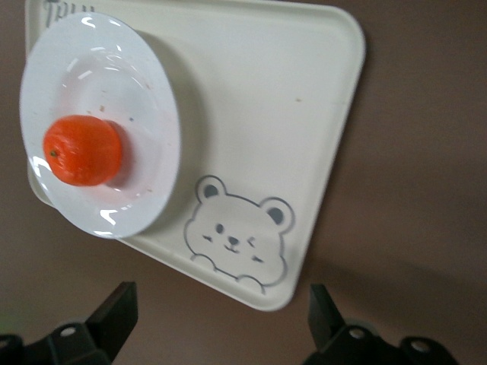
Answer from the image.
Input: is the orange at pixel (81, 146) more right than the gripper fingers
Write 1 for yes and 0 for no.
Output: 0
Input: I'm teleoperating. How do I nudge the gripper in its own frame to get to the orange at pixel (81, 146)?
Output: left: 0.144 m, up: 0.081 m, forward: 0.127 m
